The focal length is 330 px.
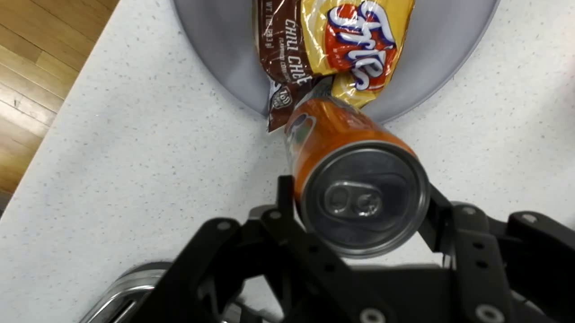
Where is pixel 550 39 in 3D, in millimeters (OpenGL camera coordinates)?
(244, 111, -308)

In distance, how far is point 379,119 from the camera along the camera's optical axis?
0.308 meters

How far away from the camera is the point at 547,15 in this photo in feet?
0.977

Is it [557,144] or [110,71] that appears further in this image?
[557,144]

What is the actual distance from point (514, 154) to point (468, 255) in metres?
0.342

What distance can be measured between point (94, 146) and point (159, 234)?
11.6 centimetres

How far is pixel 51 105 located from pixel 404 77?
123.1 cm

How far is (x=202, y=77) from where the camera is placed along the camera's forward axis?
11.30 inches

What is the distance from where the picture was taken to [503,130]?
13.71 inches

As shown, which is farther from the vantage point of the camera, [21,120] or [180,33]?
[21,120]

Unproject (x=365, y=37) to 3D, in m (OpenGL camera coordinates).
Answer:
(0.060, 0.095, -0.260)

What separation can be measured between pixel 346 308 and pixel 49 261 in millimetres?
406

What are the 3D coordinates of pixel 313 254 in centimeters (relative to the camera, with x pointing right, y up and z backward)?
(0.6, -2.7, -9.1)

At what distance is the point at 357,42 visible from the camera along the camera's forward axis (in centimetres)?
26.1

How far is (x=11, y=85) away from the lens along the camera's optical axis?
1070mm

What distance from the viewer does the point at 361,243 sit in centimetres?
15.1

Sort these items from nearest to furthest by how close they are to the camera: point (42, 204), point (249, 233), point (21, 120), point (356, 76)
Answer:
point (249, 233), point (356, 76), point (42, 204), point (21, 120)

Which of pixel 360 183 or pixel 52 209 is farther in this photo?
pixel 52 209

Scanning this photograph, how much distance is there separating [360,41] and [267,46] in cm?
7.4

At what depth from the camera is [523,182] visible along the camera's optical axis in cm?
38.5

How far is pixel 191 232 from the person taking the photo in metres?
0.361

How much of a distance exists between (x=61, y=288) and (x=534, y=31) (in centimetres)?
56.1

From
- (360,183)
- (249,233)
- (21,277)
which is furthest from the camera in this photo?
(21,277)
